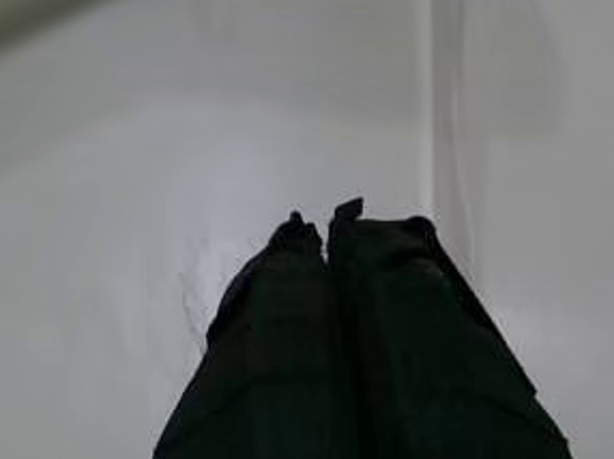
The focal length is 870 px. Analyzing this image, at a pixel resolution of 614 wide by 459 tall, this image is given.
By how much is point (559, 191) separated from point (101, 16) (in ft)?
0.283

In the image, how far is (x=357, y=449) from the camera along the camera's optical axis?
6.5 centimetres

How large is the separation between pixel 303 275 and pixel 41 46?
0.095m

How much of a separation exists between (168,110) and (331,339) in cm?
8.4

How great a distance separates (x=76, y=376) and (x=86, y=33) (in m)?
0.063

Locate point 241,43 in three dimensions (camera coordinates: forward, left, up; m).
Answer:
(0.151, 0.012, 0.033)

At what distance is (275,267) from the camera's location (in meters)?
0.087

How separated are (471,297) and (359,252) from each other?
1.1cm

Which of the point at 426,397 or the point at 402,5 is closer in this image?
the point at 426,397

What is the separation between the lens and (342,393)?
6.9 centimetres

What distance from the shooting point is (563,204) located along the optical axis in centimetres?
13.3

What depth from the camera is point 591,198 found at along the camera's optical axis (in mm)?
133

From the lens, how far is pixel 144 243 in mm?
139

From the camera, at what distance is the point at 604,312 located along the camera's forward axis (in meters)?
0.127

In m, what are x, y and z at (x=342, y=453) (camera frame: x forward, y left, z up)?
(0.064, -0.002, -0.016)

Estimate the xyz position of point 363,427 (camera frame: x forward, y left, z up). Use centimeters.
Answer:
(6.7, -0.4, -1.5)

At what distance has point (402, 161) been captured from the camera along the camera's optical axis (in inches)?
5.47

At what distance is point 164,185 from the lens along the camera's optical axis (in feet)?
0.469

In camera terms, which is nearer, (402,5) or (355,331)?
(355,331)

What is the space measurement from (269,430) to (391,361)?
1.1 centimetres
